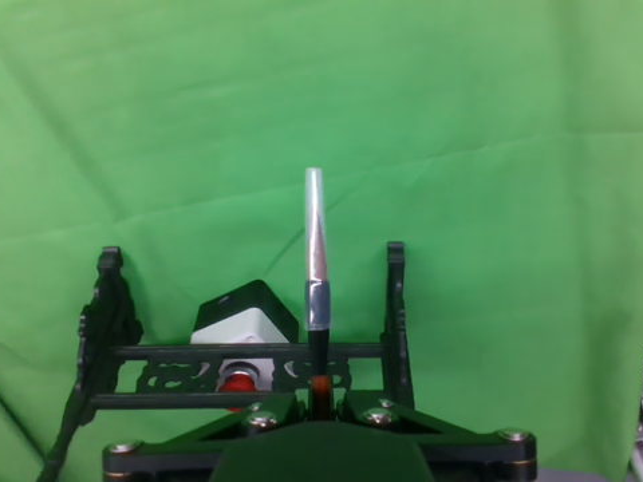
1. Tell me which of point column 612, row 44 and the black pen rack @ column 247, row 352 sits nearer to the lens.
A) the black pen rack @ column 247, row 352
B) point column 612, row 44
B
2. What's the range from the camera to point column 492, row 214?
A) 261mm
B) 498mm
B
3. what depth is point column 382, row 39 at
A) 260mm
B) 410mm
B
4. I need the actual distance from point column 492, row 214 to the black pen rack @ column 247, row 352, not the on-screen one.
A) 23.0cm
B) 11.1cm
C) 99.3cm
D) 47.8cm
A
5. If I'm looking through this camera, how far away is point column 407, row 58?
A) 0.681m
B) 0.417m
B
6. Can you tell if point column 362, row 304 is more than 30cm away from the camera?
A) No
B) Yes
B
